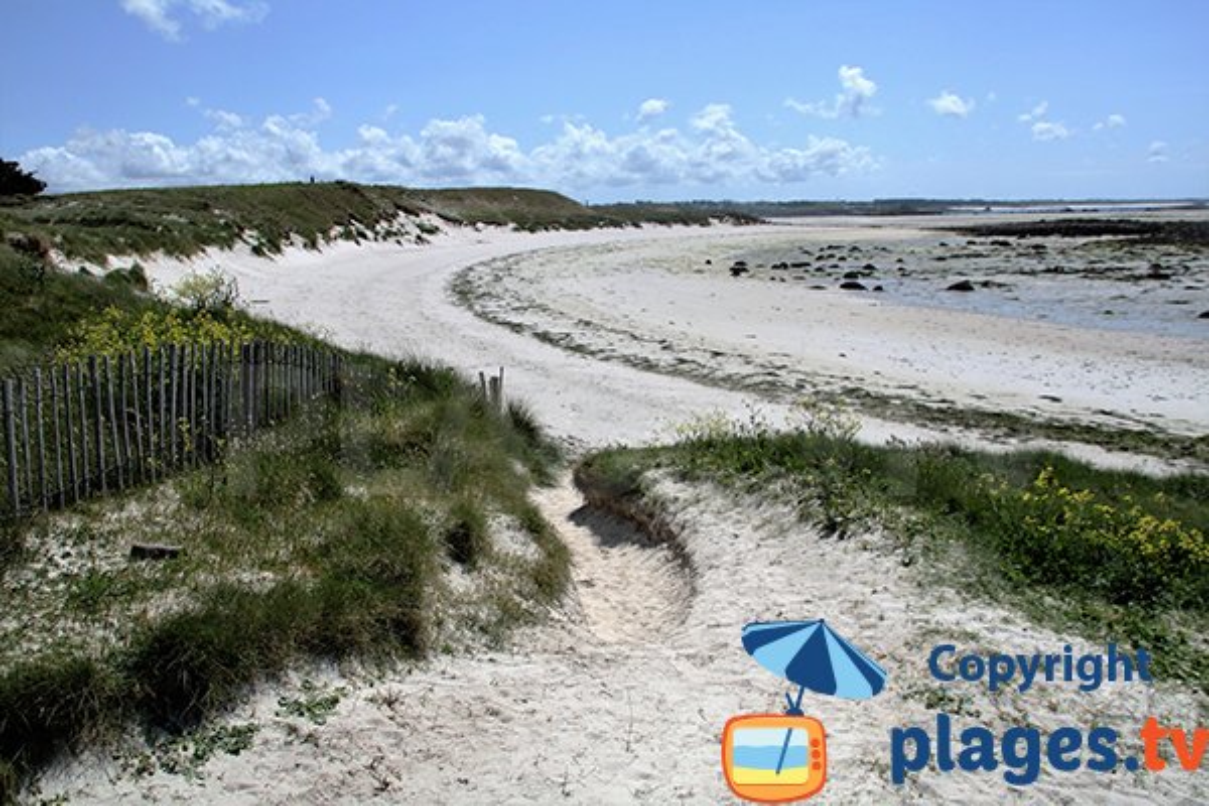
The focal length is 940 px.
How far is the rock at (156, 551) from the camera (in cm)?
720.7
